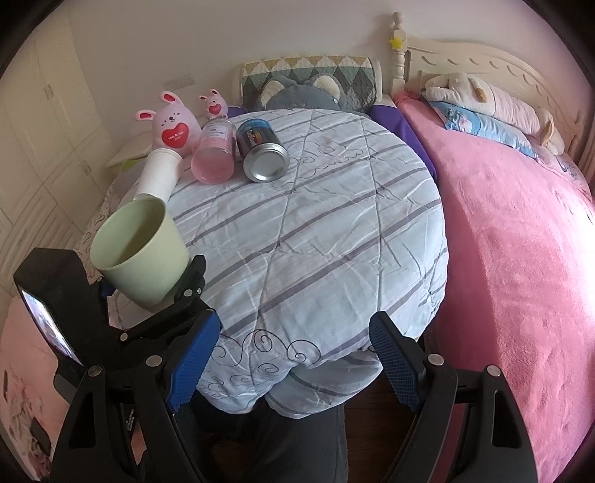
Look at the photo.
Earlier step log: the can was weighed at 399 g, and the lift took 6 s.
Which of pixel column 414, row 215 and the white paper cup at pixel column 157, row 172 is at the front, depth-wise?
pixel column 414, row 215
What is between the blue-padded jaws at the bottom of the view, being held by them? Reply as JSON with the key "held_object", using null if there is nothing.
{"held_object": null}
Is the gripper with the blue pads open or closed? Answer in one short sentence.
The gripper is open.
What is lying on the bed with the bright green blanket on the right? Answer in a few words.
The blanket is pink; pillows lie on it.
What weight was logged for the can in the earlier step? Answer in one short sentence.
The can was logged at 399 g.
